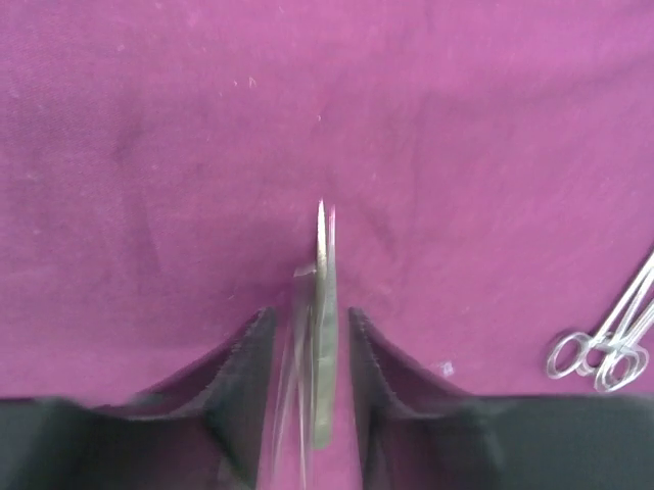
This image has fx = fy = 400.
(1) What's the distance between the gripper's fingertips and the scissors at <616, 344>?
Solution: ~20.3 centimeters.
